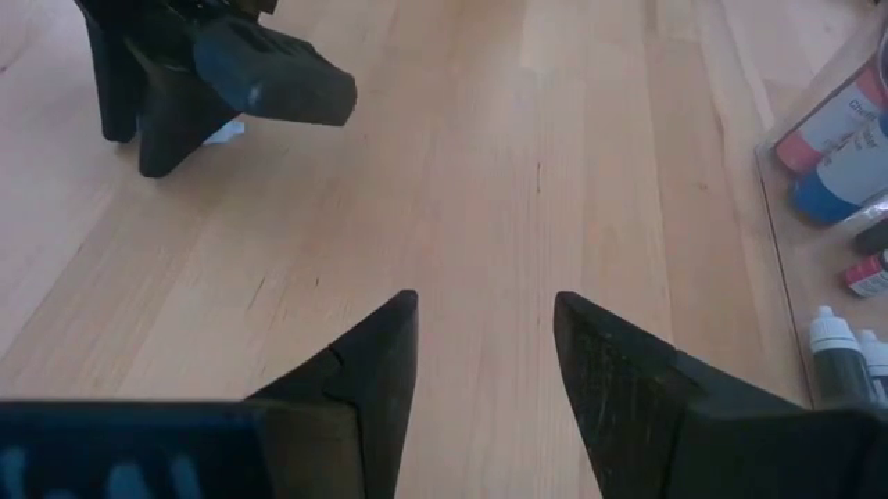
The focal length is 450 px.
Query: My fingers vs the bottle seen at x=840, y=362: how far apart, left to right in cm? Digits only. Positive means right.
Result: +17.1
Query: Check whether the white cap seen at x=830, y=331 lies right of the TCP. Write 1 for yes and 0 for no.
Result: 1
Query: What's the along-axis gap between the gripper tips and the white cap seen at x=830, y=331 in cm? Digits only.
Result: 8.5
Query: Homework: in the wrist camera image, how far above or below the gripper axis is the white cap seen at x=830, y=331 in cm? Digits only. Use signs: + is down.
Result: +5.3
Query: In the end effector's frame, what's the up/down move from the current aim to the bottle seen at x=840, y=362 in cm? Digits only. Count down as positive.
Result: +6.4
